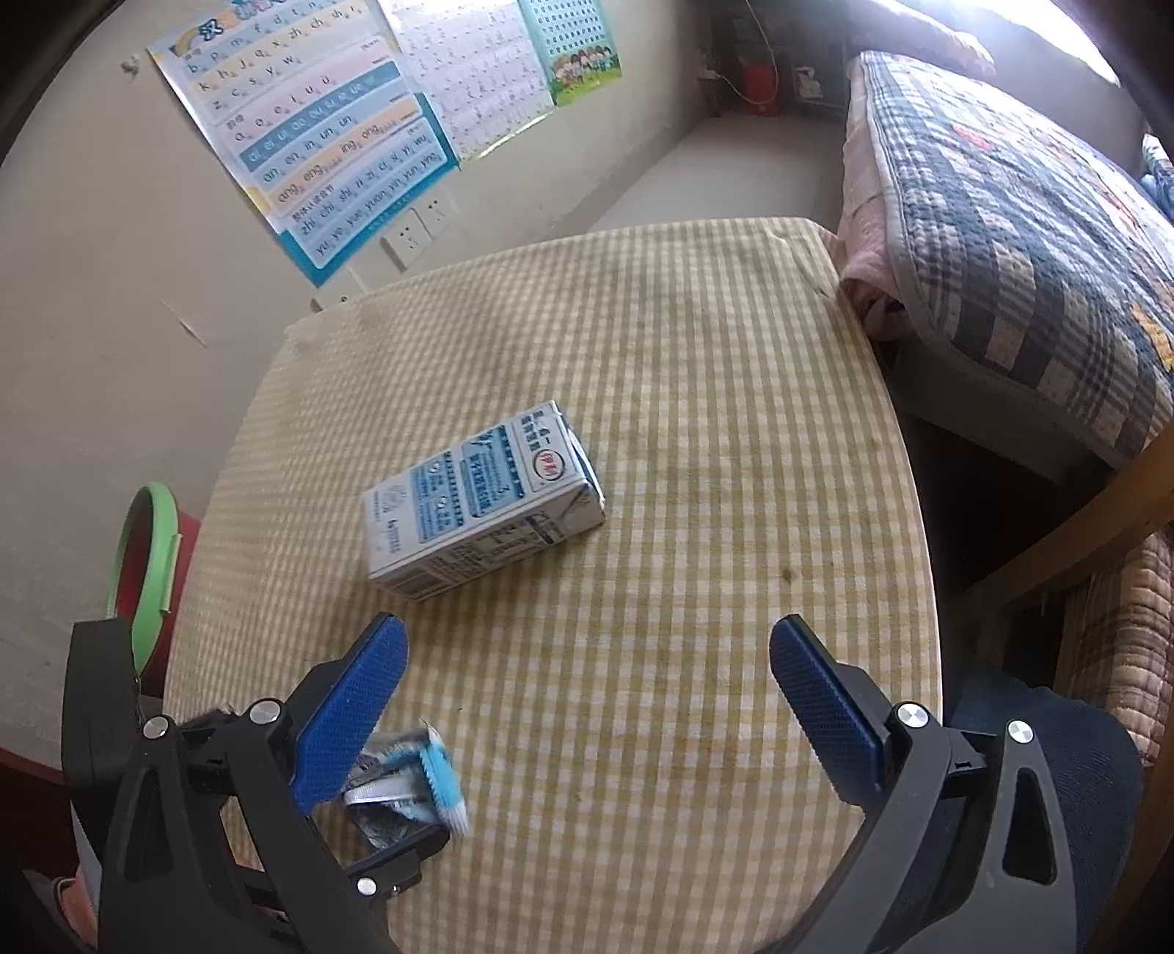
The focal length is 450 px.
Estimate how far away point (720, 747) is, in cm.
15.3
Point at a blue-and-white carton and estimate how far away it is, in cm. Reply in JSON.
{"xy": [515, 488], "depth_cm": 18.7}
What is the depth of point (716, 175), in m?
1.17
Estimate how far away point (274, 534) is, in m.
0.27
